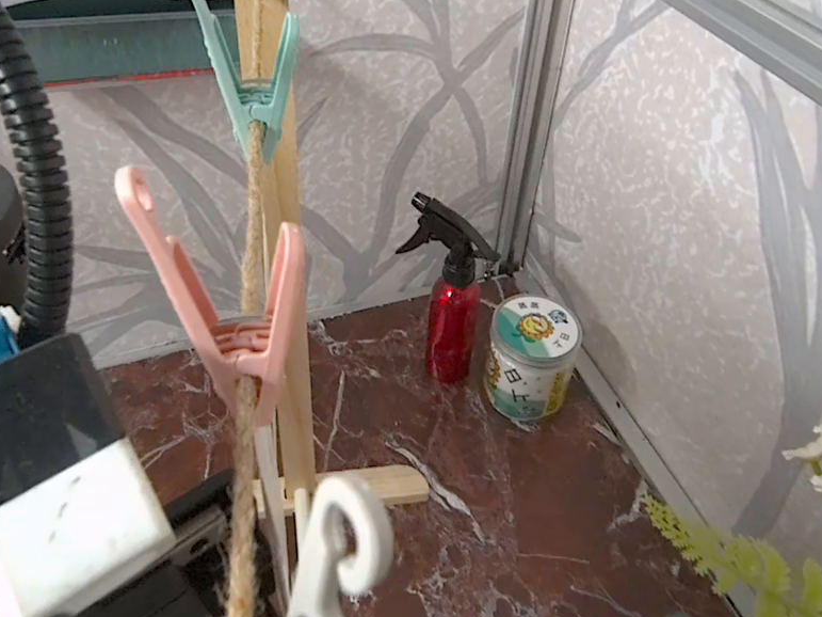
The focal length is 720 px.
From this photo, how wide is the small tin? Tell me briefly.
About 7.9 cm.
Quick one: depth of the small tin? Tell me briefly.
About 67.2 cm from the camera.
Along the viewing direction, how far away is the red spray bottle? Tell me briefly.
68.5 cm, roughly.
